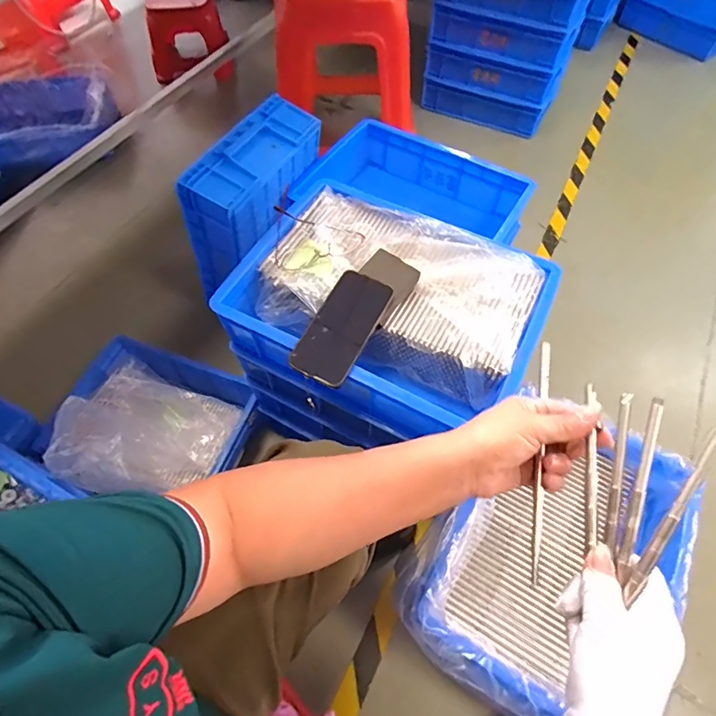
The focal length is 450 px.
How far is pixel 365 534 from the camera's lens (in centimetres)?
36.1

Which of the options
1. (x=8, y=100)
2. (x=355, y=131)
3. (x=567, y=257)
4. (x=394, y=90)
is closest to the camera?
(x=355, y=131)

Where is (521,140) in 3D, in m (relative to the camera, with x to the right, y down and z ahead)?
(0.554, -0.736, 1.519)

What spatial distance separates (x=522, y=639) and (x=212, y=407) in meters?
0.620

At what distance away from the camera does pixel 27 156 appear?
1.212 m

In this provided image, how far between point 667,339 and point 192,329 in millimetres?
1162

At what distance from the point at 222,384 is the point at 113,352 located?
226mm

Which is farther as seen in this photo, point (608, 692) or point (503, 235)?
point (503, 235)

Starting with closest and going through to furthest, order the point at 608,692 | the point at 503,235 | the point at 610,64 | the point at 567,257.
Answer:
the point at 608,692
the point at 503,235
the point at 567,257
the point at 610,64

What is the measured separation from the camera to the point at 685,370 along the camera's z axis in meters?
1.046

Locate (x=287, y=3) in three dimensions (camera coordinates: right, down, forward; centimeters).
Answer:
(-16.0, -80.5, 101.9)

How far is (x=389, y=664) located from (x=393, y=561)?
0.155 m

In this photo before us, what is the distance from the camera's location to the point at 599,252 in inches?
48.36

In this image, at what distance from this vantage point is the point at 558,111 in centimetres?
156.6

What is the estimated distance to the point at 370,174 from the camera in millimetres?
1088

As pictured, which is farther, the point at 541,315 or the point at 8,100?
the point at 8,100

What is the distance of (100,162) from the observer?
4.040 feet

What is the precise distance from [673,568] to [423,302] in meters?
0.522

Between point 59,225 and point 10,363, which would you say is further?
point 59,225

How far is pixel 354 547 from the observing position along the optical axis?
37.4cm

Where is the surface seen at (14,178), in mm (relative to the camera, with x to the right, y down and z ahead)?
(-919, -480, 1201)

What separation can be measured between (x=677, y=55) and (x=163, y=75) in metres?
1.962

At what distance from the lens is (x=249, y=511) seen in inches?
13.54
